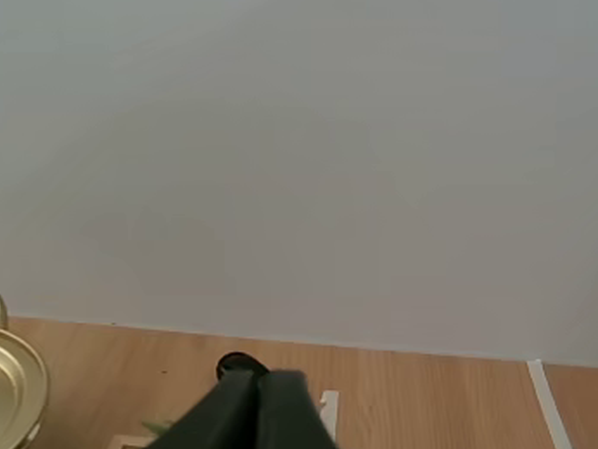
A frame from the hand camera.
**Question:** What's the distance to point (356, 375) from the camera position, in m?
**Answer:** I'd estimate 0.522 metres.

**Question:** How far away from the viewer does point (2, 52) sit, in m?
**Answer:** It's roughly 0.482 metres from the lens.

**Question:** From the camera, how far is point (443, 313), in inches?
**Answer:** 21.0 inches.

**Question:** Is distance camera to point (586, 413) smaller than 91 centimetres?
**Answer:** Yes.

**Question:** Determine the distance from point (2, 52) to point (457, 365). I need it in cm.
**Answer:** ~41.5 centimetres

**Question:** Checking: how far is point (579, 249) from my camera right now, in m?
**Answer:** It's about 0.497 metres away.

